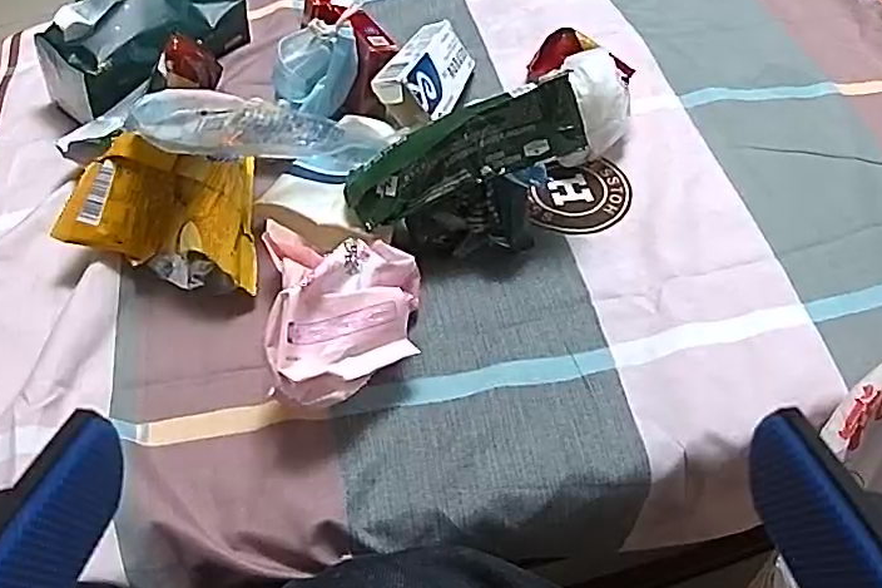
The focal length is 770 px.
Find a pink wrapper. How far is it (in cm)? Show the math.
Pixel: (338, 322)
Edges: (342, 241), (344, 400)
Size in the image = sqrt((344 - 342)^2 + (400 - 241)^2) = 159 px
Physical size ≈ 8.2 cm
Distance from the camera = focal length * physical size / size in the image = 770 * 8.2 / 159 = 39.7 cm
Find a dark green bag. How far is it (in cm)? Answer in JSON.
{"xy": [143, 35], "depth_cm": 55.2}
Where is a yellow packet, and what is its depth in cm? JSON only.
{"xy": [162, 217], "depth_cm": 44.5}
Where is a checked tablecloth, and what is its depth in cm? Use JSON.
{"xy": [779, 198], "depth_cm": 49.8}
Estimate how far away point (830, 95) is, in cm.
58.3
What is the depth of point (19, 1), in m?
1.775
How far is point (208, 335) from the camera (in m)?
0.428
